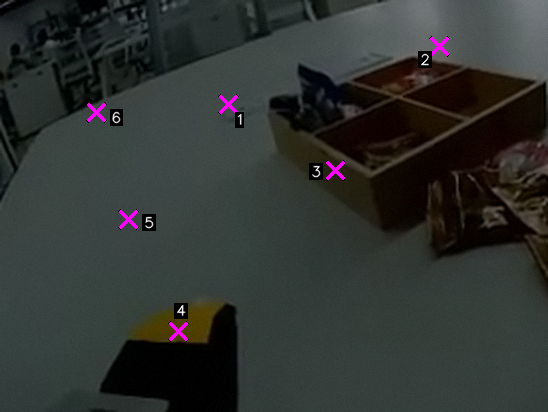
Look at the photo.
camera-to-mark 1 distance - 68.0 cm
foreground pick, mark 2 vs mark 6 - mark 2
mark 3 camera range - 32.6 cm
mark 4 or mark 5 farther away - mark 5
